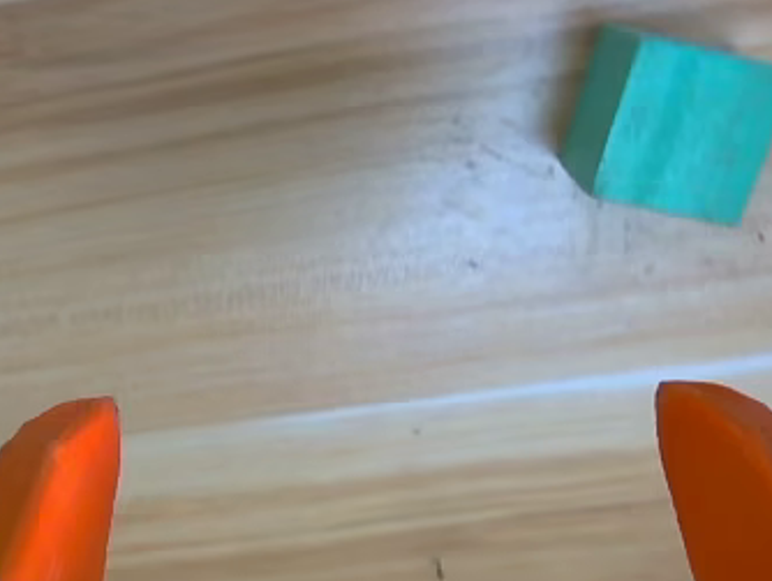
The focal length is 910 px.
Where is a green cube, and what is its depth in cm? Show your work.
Location: (676, 121)
Edges: (648, 209), (690, 43)
Apparent span = sqrt((690 - 648)^2 + (209 - 43)^2) = 171 px
Physical span ≈ 4.0 cm
Distance = focal length * physical span / apparent span = 910 * 4.0 / 171 = 21.3 cm
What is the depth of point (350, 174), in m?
0.27
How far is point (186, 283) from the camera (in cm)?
28.7
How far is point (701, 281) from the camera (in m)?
0.28
